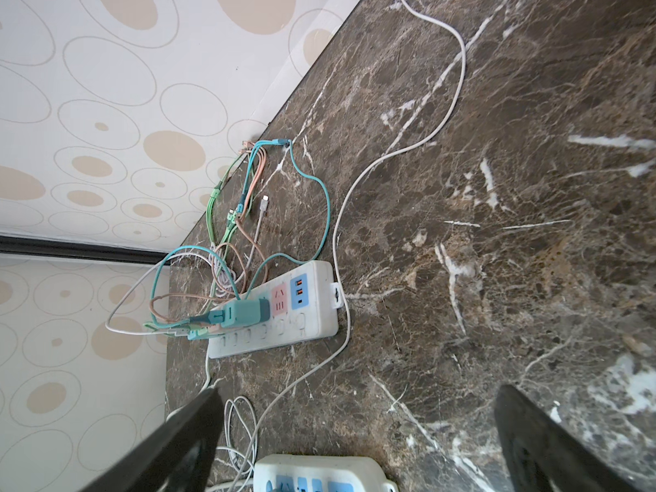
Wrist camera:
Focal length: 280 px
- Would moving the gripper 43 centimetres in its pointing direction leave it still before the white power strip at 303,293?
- No.
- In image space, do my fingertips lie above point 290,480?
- Yes.
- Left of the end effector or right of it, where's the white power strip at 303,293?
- Left.
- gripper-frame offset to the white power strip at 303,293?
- Left by 5.9 centimetres, down by 9.9 centimetres, forward by 19.2 centimetres.
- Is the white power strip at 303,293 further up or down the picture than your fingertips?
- Up.
